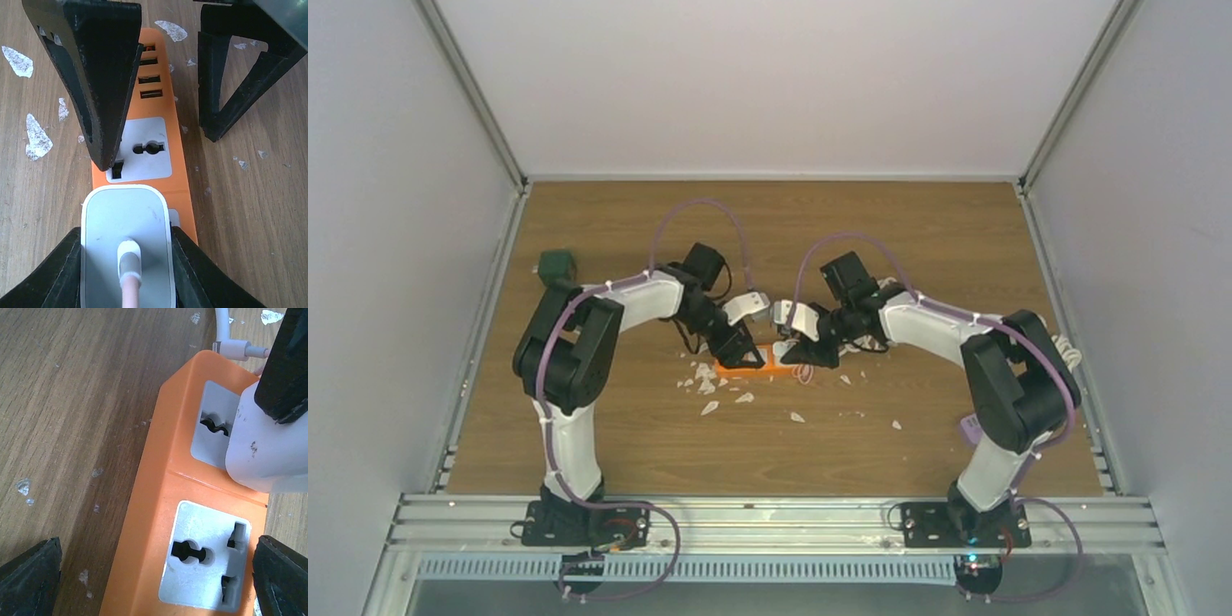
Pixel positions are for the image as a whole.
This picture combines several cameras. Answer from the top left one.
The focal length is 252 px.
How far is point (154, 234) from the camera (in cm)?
7.6
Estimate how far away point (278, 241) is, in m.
0.14
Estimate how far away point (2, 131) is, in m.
0.17
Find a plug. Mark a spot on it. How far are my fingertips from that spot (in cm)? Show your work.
Where the fingertips would meet: pixel (126, 241), depth: about 9.6 cm
Plug: pixel (124, 215), depth: about 7.8 cm
Ahead = object depth - fingertip depth = 7.8 - 9.6 = -1.8 cm
Right of the fingertips: about -0.1 cm
Down from the fingertips: about -1.4 cm
Straight-line distance = sqrt(ahead^2 + right^2 + down^2) = sqrt((-1.8)^2 + (-0.1)^2 + (-1.4)^2) = 2.3 cm
